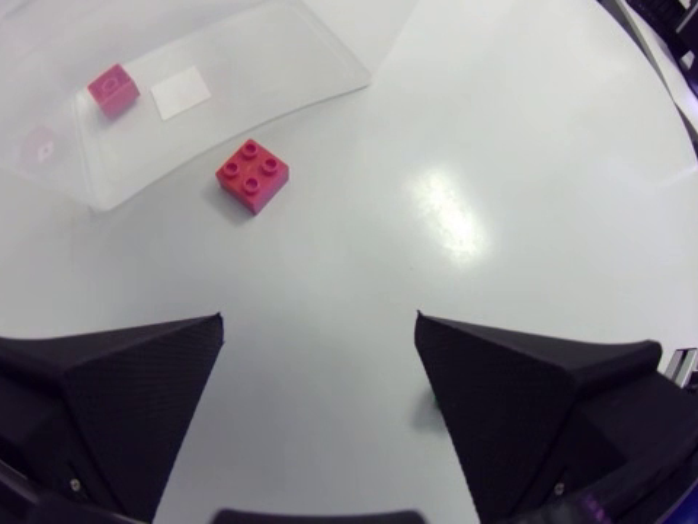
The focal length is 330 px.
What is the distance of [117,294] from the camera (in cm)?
17.1

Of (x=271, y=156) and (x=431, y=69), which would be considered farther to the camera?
(x=431, y=69)

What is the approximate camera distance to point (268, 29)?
220mm

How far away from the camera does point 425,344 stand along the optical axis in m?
0.11

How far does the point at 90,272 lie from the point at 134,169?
0.08 metres

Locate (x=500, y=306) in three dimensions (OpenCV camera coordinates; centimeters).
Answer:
(10.6, 3.2, 21.3)

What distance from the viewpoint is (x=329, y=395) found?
0.604 ft

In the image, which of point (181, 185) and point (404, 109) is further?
point (404, 109)

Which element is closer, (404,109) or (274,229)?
(274,229)

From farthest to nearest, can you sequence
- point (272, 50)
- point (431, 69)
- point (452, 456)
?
point (431, 69), point (272, 50), point (452, 456)

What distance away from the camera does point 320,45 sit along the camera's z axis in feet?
0.75

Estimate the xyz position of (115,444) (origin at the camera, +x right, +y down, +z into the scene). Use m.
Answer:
(-0.049, 0.042, 0.051)

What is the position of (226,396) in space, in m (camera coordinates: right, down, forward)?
(-0.070, 0.081, 0.174)

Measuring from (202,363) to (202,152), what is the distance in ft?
0.50

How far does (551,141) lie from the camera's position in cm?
25.3

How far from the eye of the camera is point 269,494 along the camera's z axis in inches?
6.52

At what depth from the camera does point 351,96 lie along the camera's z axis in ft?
0.73

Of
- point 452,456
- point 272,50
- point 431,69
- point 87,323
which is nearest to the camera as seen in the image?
point 87,323

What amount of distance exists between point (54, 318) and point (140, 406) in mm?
179

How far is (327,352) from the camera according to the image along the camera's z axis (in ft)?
0.62

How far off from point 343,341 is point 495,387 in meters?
0.13

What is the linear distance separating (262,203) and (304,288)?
5.7cm

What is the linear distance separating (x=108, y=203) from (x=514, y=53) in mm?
404
